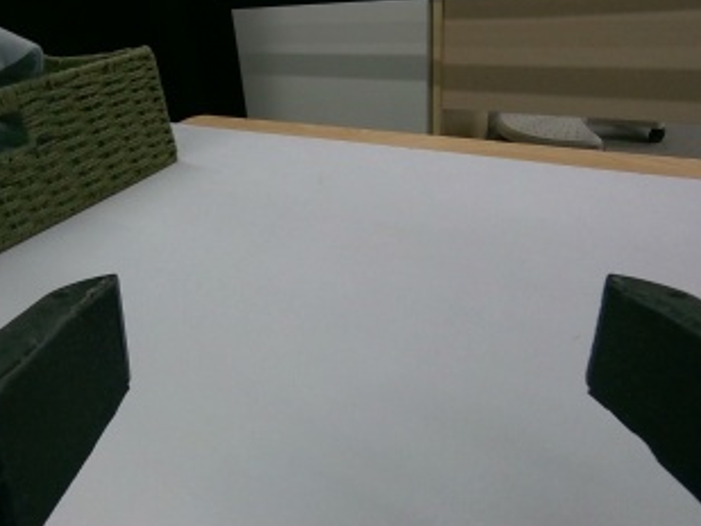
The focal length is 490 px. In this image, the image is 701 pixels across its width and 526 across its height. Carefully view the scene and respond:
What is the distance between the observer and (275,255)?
348mm

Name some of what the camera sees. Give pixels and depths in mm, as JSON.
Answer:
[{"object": "basket", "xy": [3, 182], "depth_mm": 374}]

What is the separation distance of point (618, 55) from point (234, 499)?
4.563 feet

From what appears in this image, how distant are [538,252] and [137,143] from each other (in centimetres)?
38.2

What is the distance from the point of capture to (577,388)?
232 mm

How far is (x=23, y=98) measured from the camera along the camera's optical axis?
0.375 meters

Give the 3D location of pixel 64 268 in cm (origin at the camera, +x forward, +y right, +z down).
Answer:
(35.6, -21.6, 0.4)

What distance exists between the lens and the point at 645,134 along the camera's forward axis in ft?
5.982

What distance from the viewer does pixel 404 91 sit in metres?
1.537

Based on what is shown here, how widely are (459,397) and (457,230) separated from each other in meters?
0.156

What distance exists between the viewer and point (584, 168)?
430 millimetres

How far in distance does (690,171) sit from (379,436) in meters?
0.372

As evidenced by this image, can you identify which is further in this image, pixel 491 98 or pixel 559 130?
pixel 559 130

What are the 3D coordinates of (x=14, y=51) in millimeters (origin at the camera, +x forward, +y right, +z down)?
(367, -266, -168)

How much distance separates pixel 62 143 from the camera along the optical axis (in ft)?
1.345

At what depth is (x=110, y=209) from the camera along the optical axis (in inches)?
17.23

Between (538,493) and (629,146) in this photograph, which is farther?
(629,146)

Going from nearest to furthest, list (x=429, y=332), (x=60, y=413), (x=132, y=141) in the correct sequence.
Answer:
(x=60, y=413), (x=429, y=332), (x=132, y=141)
